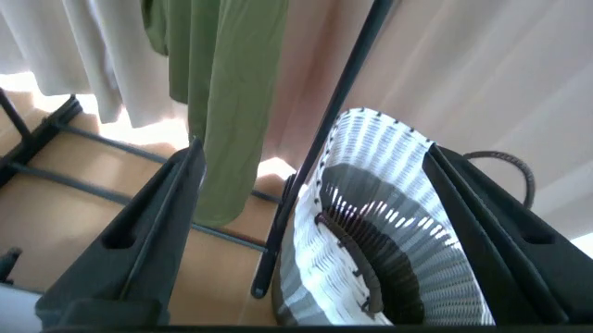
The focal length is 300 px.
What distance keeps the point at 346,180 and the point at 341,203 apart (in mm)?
80

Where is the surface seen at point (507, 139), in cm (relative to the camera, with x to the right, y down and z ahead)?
(52.8, -7.2, 74.3)

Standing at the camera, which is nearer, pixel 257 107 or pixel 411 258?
pixel 257 107

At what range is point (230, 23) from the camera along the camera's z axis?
27.2cm

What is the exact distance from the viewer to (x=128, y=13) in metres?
0.700

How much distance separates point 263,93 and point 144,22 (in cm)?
53.3

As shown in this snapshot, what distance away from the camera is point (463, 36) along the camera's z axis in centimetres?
57.9

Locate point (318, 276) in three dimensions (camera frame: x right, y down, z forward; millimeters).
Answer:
(35, 162, 452)

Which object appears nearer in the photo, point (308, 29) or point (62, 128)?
point (308, 29)

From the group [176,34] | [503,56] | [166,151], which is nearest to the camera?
[176,34]

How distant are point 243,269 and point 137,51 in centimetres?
64.8

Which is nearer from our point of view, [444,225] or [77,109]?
[444,225]

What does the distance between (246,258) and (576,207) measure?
913 mm

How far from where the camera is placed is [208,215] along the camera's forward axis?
515mm

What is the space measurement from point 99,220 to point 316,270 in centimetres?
66.7

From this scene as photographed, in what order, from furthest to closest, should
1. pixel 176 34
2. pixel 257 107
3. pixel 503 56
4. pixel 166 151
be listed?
pixel 166 151 > pixel 503 56 > pixel 176 34 > pixel 257 107

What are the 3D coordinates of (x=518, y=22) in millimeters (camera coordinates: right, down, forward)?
(405, -265, 540)

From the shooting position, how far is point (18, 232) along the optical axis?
0.750m

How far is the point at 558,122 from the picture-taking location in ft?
2.244

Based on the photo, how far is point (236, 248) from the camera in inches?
33.81

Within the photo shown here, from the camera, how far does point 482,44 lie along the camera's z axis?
0.582m

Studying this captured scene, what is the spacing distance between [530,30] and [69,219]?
3.717 ft

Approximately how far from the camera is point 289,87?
75.5cm
